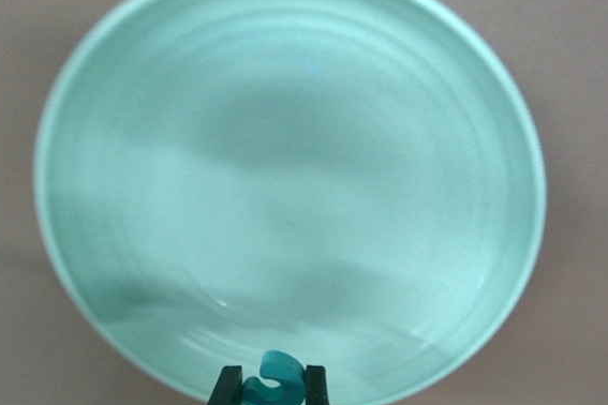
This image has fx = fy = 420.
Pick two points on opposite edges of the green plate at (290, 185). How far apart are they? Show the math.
Physical size: about 19.1 cm
Edges: (34, 190), (545, 190)
Size in the image = 545 - 34 = 511 px
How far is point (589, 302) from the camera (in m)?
0.200
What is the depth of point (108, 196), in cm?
17.6
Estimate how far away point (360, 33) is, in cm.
14.7
